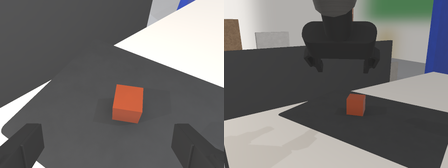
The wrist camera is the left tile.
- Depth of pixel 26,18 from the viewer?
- Approx. 53.4 cm.
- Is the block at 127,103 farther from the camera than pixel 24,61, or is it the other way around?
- Pixel 24,61.
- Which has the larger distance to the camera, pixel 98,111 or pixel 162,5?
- Pixel 162,5.
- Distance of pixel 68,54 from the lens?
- Approx. 77.5 cm.
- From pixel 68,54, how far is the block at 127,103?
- Approx. 61.3 cm.
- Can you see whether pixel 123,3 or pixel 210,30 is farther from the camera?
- Pixel 123,3.
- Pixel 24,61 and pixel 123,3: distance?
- Approx. 59.6 cm.
